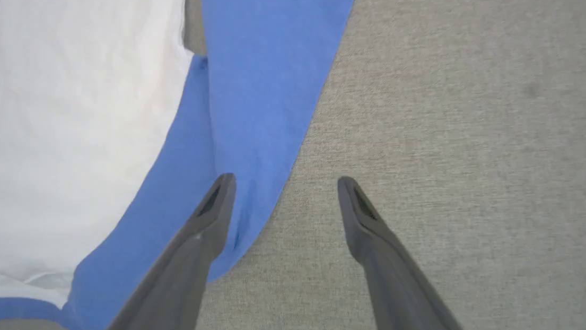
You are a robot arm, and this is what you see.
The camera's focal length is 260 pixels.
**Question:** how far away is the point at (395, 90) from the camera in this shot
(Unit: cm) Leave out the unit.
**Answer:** 14.8

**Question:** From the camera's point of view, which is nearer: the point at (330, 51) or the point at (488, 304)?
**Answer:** point at (488, 304)

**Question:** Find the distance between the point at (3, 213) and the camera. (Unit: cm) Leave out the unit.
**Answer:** 17.2

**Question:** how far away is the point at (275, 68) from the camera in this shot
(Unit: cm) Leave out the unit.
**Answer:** 15.6

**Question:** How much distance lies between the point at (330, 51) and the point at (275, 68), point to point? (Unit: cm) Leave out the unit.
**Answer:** 3.5

